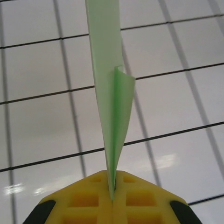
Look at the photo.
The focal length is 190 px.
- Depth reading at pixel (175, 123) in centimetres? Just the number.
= 28.8
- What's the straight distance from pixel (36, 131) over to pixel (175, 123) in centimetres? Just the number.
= 21.2
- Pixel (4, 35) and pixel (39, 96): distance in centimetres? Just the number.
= 13.3
